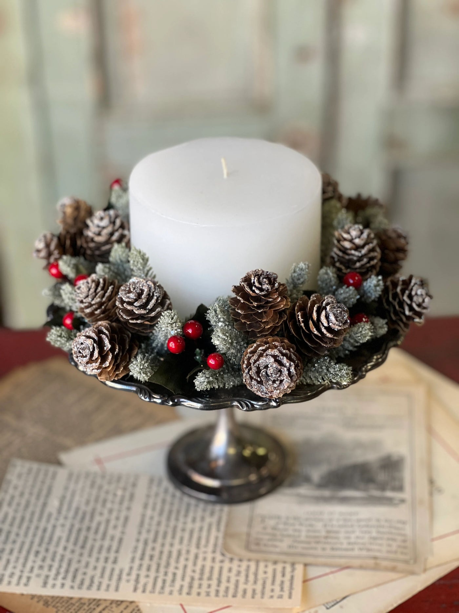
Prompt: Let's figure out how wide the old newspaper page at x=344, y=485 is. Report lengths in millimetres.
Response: 130 mm

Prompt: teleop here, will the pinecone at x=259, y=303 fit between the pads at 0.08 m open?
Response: yes

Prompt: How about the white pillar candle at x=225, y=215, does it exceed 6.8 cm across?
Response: yes

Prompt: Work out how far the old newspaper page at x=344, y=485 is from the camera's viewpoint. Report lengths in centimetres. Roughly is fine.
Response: 62 cm

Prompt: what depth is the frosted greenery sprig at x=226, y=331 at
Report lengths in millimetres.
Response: 502 mm

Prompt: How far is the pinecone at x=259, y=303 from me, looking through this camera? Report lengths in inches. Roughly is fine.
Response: 19 in

